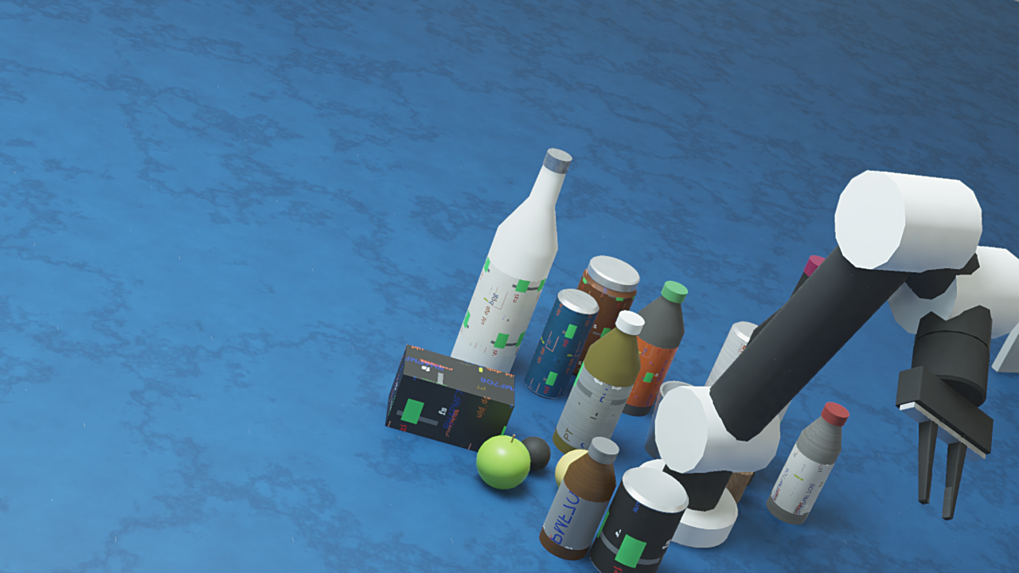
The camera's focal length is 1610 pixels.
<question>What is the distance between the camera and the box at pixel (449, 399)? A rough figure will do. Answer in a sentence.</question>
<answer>Along the camera's viewing axis, the box at pixel (449, 399) is 1.8 m out.</answer>
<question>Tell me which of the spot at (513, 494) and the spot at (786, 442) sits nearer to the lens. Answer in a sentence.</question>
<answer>Of the spot at (513, 494) and the spot at (786, 442), nearest the camera position is the spot at (513, 494).</answer>
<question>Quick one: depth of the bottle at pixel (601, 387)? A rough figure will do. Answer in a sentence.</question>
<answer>In camera coordinates, the bottle at pixel (601, 387) has a depth of 1.9 m.</answer>
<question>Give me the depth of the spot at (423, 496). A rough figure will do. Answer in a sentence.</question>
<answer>The spot at (423, 496) lies at roughly 1.7 m from the camera.</answer>
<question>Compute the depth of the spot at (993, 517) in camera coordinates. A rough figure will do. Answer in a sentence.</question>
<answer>The picture puts the spot at (993, 517) at a depth of 2.1 m.</answer>
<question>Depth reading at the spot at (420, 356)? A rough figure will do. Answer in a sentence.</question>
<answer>The spot at (420, 356) is at a depth of 1.8 m.</answer>
